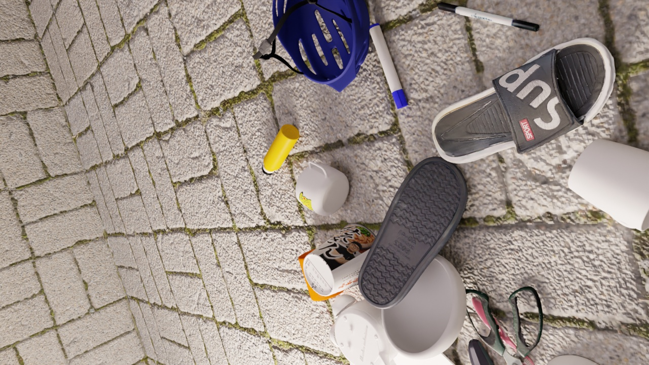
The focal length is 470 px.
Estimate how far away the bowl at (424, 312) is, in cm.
78.7
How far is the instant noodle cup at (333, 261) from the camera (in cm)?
91.3
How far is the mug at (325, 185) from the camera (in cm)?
90.5
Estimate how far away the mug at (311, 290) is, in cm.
102.4
